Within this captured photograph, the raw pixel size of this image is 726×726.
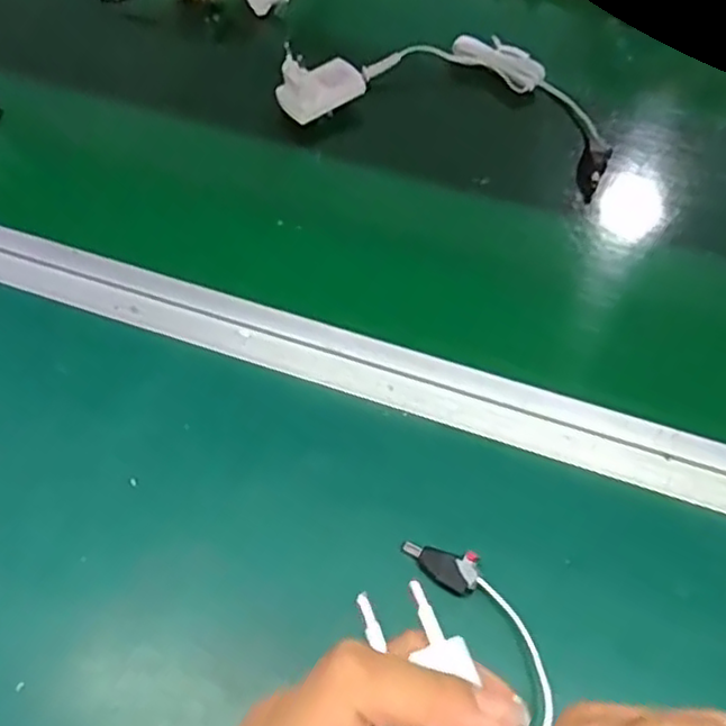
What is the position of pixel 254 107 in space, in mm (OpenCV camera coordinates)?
(-106, -249, 711)

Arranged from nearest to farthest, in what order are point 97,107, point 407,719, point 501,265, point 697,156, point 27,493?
point 407,719 < point 27,493 < point 97,107 < point 501,265 < point 697,156

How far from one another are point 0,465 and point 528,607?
0.968ft

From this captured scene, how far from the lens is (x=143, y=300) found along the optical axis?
1.486 feet

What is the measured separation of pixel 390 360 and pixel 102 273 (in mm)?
192

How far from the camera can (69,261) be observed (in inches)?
18.46

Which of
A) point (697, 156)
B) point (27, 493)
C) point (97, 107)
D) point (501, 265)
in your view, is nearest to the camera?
point (27, 493)

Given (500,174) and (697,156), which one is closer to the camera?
(500,174)

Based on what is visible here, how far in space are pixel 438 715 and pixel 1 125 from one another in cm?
55.8

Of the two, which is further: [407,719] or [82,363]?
[82,363]

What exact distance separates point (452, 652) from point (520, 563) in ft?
0.61

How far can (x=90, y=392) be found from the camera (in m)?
0.43

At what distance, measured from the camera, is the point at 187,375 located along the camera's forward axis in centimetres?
42.4

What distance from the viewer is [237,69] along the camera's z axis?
68.8 cm

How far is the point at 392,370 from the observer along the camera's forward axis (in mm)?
420

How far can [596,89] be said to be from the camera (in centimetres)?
70.4

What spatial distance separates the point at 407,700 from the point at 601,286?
1.718ft

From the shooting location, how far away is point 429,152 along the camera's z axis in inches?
22.95

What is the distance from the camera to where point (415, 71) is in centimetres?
57.1

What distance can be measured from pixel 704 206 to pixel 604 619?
532mm

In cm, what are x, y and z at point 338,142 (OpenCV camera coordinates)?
(-1.9, -17.1, 56.5)

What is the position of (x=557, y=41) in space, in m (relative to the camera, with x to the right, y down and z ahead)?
(0.189, -0.312, 0.709)
